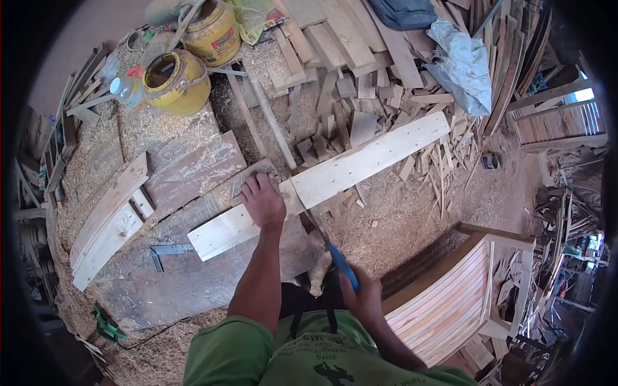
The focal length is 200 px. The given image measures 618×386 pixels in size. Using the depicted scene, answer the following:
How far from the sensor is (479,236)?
113.2cm

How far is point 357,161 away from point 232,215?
1.243 ft

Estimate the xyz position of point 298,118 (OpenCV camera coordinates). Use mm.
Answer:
(-86, -407, 956)

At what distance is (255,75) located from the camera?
0.509 meters

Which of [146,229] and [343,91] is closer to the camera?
[146,229]

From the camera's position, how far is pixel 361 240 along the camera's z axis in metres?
1.327

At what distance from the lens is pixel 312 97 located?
934 mm

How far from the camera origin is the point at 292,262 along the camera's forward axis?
22.83 inches

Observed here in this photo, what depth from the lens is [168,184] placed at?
49.2 centimetres

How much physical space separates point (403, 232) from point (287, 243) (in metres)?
1.120

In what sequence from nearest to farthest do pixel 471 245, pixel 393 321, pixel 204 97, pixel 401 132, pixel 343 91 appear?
pixel 204 97 < pixel 401 132 < pixel 343 91 < pixel 393 321 < pixel 471 245

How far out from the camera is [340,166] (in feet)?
1.790

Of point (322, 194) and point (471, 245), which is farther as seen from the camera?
point (471, 245)

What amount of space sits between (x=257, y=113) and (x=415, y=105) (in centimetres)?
80.3

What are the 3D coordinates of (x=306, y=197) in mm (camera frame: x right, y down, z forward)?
(-22, 0, 535)

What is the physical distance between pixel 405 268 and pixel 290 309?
3.796 feet

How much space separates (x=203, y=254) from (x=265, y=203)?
0.861 feet

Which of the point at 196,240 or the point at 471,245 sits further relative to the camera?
the point at 471,245

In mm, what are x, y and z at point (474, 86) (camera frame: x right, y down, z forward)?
(756, -530, 586)

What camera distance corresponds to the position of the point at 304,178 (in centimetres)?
53.1

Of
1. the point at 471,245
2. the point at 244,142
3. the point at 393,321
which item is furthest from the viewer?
the point at 471,245

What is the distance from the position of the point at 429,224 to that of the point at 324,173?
1.300 metres

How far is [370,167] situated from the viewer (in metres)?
0.555
